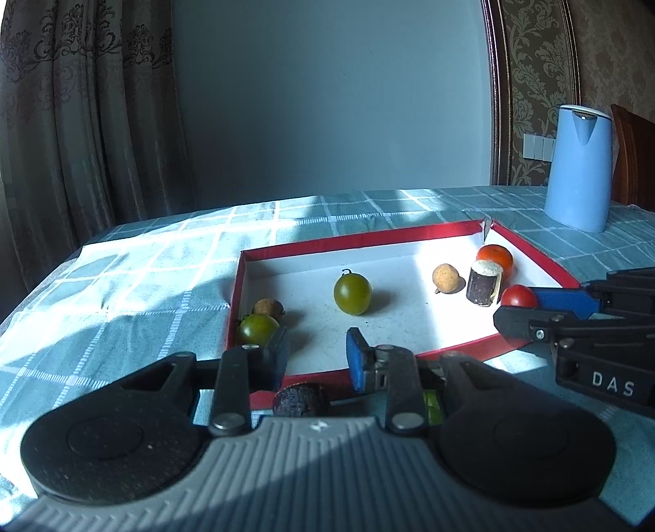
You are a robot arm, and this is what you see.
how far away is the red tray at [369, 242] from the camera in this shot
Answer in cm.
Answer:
34.5 centimeters
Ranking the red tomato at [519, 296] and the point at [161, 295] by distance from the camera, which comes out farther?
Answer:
The point at [161, 295]
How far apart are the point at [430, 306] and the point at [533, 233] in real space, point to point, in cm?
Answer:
28.5 centimeters
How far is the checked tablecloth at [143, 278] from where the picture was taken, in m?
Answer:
0.350 meters
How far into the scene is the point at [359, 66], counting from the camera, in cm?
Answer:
93.2 centimeters
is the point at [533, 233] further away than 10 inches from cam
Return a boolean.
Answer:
True
